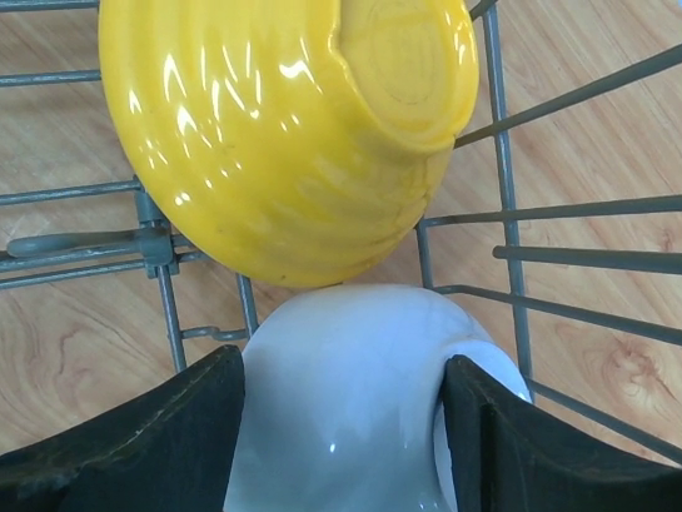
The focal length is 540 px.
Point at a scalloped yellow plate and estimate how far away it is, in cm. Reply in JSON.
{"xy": [292, 103], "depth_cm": 12.8}
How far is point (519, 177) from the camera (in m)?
0.274
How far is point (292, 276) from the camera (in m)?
0.160
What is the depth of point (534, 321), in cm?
28.8
